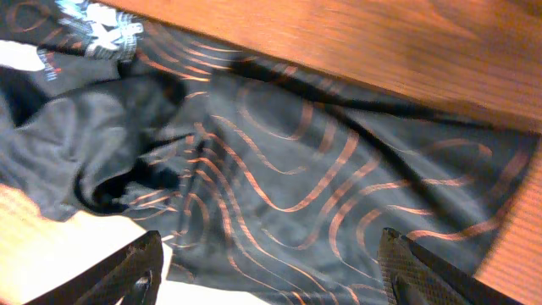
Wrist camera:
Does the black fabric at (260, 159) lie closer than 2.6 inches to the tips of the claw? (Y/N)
N

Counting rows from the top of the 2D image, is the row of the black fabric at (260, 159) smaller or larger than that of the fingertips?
smaller

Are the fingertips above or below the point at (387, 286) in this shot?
above

